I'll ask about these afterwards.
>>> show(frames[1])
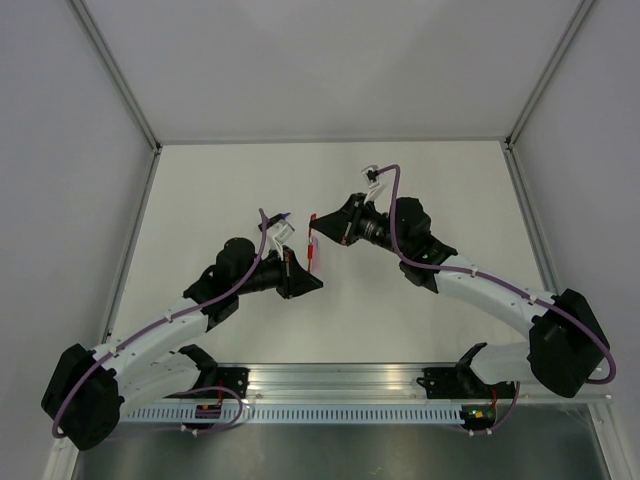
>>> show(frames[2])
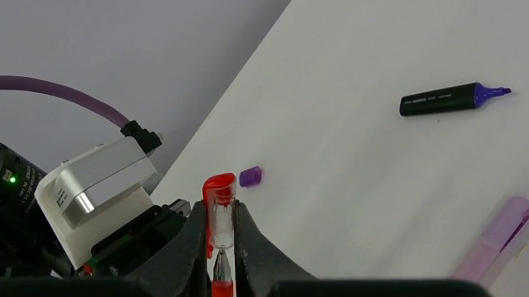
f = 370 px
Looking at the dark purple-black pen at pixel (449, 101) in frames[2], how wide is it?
2.5 cm
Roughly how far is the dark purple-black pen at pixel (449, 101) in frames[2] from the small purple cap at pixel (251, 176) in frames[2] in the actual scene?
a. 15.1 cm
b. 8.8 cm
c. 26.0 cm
c
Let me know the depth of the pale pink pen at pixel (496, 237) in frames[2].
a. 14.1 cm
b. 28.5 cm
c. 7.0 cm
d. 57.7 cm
b
